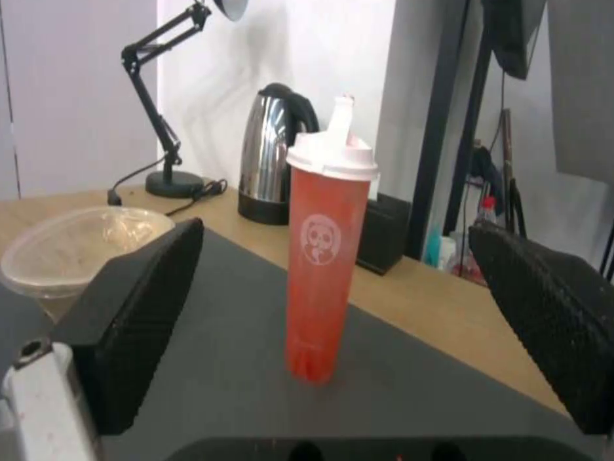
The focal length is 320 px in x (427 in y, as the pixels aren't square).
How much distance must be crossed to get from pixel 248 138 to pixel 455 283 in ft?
1.66

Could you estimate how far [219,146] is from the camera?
103.2cm

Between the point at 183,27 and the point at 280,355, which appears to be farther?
the point at 183,27

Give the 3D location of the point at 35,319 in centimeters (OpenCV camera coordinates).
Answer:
(-30.7, 7.5, 35.9)

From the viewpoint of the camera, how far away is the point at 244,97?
942 mm

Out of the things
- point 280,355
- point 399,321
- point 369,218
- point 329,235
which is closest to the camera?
point 329,235

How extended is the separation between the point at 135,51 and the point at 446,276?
2.808ft

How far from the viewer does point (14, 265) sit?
318 mm

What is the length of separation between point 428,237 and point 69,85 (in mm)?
1168

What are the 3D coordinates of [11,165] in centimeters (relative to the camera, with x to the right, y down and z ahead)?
(-90.0, -14.9, 96.7)

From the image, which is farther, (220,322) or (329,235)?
(220,322)

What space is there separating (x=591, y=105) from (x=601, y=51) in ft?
0.57

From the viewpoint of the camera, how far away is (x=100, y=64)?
1023 mm

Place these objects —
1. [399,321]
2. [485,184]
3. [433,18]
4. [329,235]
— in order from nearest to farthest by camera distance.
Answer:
[329,235] → [399,321] → [433,18] → [485,184]

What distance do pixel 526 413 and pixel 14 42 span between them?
1.32 meters

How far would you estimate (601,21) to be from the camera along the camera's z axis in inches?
46.63

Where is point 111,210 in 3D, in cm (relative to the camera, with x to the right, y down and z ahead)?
(-28.2, -2.1, 45.7)

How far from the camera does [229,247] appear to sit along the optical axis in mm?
597

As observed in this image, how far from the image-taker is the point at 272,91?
0.72 meters

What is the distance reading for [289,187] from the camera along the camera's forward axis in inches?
29.67

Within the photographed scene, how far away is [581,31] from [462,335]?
1.40 m

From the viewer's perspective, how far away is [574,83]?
4.482 ft

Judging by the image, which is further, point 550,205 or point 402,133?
point 550,205
